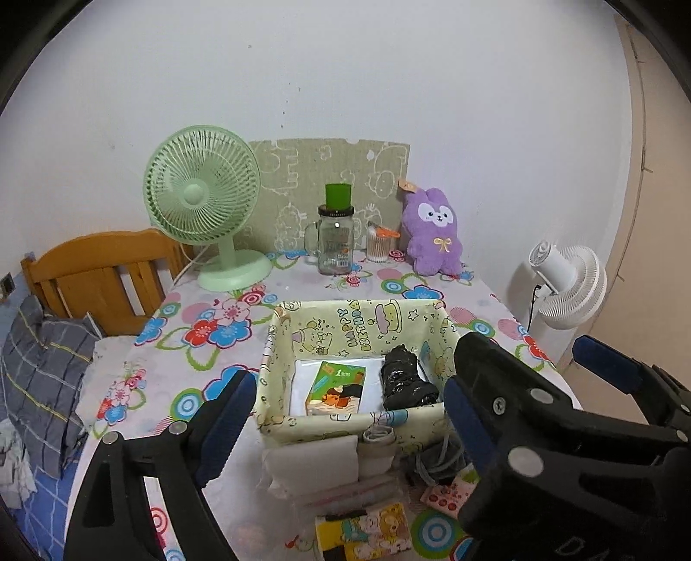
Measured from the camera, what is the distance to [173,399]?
276 millimetres

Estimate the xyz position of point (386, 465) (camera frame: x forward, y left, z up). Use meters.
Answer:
(0.197, -0.033, -0.142)

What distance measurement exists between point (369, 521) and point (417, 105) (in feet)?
2.433

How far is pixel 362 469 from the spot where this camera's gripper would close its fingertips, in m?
0.125

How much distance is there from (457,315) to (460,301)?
0.160 ft

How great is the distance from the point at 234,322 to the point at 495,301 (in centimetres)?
51.0

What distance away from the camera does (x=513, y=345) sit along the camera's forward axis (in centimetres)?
38.4

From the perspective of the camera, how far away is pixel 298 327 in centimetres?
30.9

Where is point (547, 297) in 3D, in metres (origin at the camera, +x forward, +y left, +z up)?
(0.662, -0.625, 0.011)

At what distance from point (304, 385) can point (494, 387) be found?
0.272 m

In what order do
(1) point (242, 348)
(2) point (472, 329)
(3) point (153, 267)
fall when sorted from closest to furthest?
(1) point (242, 348) < (2) point (472, 329) < (3) point (153, 267)

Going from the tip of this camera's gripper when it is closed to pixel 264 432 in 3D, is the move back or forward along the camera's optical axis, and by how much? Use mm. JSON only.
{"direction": "forward", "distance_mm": 37}

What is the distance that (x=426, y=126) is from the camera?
0.526 meters

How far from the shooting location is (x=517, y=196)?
25.33 inches

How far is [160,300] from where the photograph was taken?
651 mm

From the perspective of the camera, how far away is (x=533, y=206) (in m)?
0.665

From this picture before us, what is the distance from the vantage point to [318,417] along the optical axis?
177 mm

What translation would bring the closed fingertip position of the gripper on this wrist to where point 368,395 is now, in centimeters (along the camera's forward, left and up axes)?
(16.6, -2.4, -7.5)

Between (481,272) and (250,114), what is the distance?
79.5 cm

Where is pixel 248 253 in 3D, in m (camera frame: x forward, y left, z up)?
(0.599, 0.240, 0.115)

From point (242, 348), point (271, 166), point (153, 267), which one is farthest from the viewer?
point (153, 267)

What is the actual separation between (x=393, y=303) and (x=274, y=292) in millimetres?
276

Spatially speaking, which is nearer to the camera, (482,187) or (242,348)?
(242,348)

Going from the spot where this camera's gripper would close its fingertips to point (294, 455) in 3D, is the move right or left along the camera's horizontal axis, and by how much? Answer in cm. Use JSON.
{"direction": "left", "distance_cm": 3.8}

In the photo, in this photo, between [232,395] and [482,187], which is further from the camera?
[482,187]

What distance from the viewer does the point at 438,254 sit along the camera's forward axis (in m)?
0.555

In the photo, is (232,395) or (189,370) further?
(189,370)
